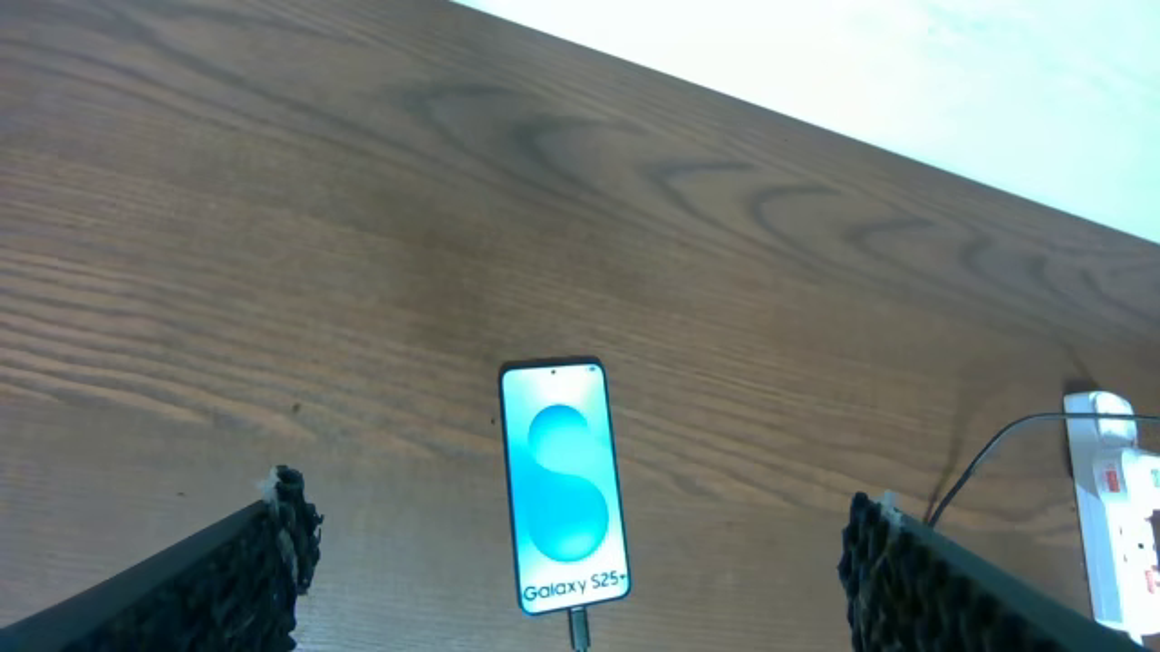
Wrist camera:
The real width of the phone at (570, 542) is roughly 74 mm.
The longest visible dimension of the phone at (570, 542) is 162 mm.
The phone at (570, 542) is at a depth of 383 mm.
